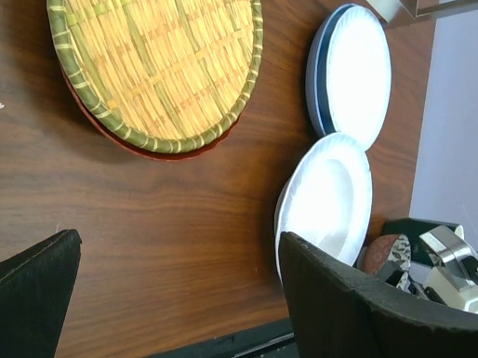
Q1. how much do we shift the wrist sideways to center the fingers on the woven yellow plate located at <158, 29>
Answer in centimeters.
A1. 1.9 centimeters to the left

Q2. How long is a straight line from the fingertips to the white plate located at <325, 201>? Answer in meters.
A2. ~0.366 meters

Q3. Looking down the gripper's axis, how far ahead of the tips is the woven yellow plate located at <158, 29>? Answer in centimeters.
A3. ~16.8 centimeters

